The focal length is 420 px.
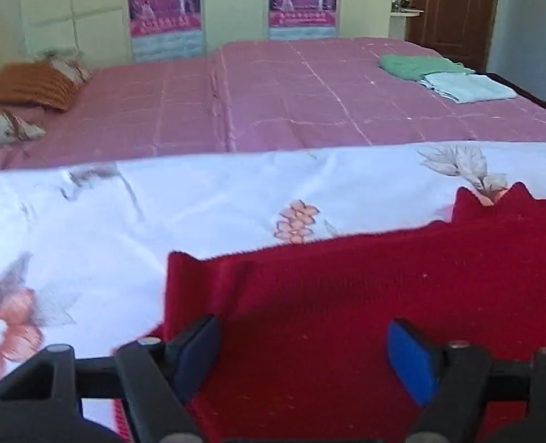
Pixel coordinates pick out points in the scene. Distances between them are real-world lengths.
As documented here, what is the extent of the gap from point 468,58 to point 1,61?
10.266 ft

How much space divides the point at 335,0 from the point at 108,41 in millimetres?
1219

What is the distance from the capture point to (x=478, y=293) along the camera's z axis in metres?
0.157

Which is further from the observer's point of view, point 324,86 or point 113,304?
point 324,86

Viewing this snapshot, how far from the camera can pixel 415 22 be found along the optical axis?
2.590 m

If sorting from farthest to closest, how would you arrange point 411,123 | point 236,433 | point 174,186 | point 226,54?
1. point 226,54
2. point 411,123
3. point 174,186
4. point 236,433

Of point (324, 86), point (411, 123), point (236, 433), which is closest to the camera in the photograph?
point (236, 433)

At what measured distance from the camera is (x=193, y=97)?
3.959ft

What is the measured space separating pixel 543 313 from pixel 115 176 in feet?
0.807

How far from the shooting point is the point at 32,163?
2.962 feet

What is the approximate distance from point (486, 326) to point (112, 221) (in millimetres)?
190

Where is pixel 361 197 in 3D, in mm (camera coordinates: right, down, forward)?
(51, -14, 236)

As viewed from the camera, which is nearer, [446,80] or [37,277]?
[37,277]

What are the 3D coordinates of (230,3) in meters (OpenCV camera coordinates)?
(-0.236, -1.122, 1.931)

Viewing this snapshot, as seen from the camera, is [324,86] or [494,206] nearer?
[494,206]

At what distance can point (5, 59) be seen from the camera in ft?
4.820

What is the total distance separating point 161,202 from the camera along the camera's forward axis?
0.230 meters

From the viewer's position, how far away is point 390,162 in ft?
0.866

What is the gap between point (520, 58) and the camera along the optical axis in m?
2.624

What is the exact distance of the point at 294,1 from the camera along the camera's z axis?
78.45 inches

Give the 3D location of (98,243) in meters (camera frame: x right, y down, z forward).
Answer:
(-0.091, 0.011, 0.202)

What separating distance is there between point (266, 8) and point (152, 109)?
119.7 cm

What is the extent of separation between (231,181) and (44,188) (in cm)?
12.2
